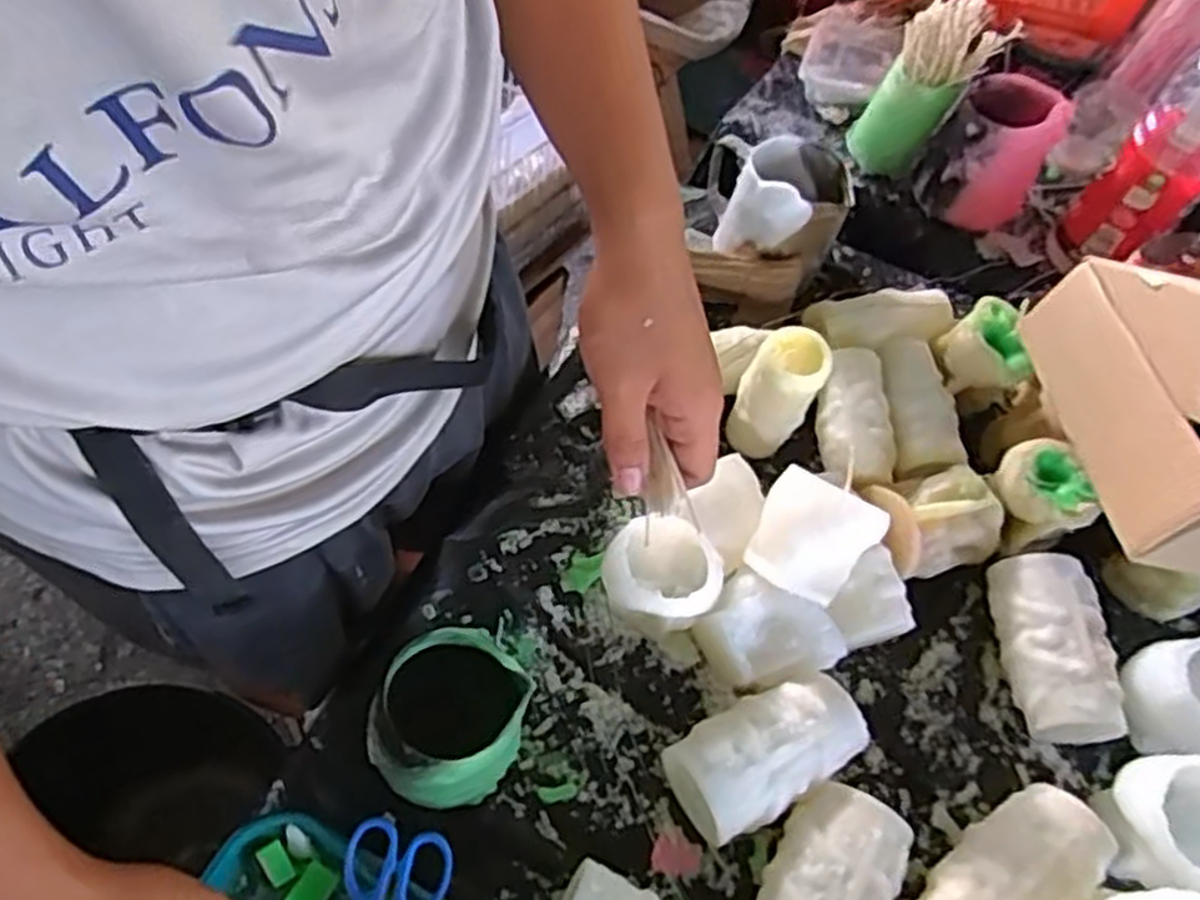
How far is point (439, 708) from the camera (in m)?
0.49
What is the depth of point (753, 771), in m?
0.54
